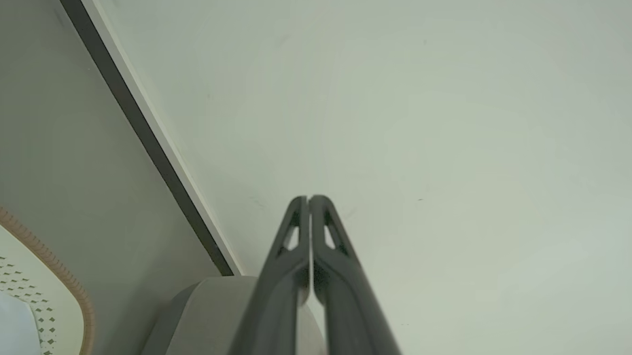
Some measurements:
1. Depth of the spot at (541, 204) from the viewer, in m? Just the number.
0.773
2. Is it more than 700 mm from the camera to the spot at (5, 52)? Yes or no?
No.
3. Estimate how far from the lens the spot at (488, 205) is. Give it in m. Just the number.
0.787
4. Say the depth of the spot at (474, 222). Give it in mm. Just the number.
821
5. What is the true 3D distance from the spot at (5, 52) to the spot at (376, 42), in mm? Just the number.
589
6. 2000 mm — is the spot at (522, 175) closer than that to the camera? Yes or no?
Yes.
